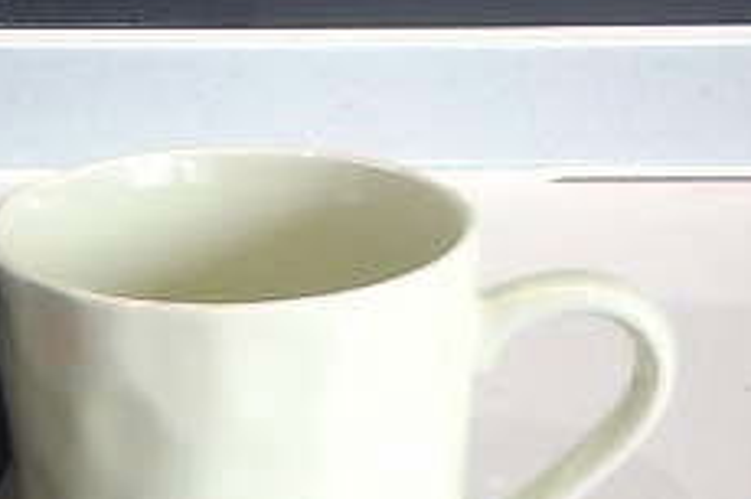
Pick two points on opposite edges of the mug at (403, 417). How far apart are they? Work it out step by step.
Actual size ≈ 12.3 cm
Opposite edges: (19, 478), (677, 374)
Apparent size = √((677 − 19)² + (478 − 374)²) = 666 px
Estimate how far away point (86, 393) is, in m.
0.24
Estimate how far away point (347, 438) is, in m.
0.24
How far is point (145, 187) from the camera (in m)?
0.29
